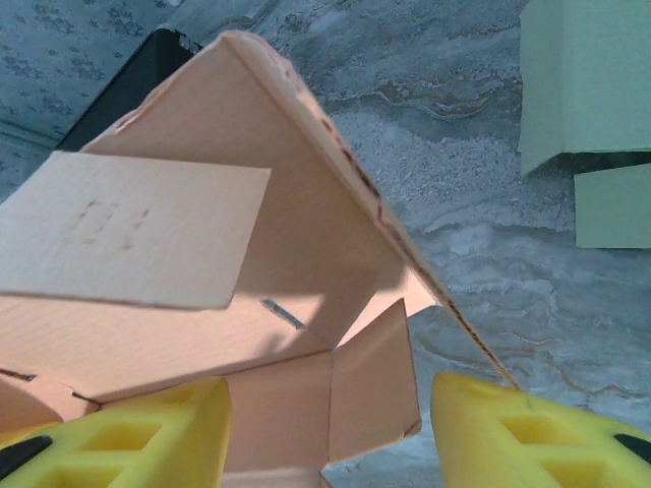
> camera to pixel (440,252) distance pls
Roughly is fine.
9 inches
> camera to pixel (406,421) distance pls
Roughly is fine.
4 inches
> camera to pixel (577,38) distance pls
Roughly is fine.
7 inches
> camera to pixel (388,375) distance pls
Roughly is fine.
4 inches
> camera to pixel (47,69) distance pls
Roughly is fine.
23 inches
